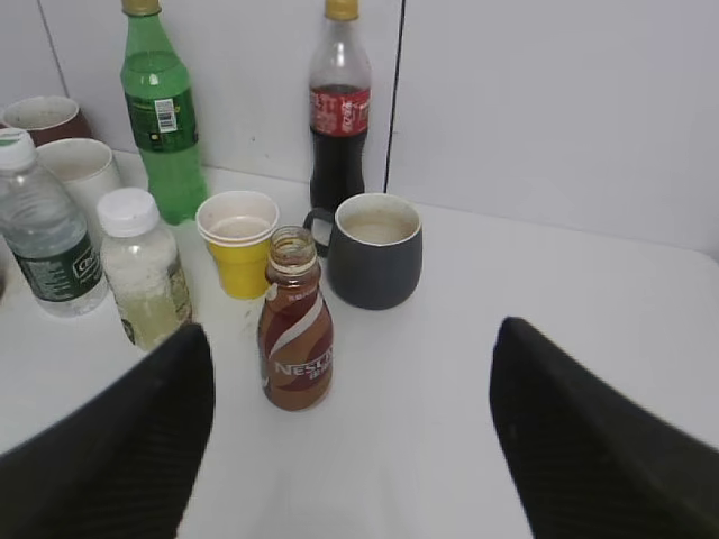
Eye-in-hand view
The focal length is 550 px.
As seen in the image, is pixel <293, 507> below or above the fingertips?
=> Below.
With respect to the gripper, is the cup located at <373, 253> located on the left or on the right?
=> Right.
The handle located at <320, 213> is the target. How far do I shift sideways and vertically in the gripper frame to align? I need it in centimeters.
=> Left 2.7 centimeters, down 11.2 centimeters.
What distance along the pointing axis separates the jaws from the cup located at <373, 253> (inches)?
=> Around 12.7 inches.
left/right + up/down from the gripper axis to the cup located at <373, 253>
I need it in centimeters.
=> Right 2.0 centimeters, down 12.3 centimeters.
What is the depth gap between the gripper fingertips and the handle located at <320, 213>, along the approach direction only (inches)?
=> Around 15.2 inches.
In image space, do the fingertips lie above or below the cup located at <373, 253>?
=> Below.
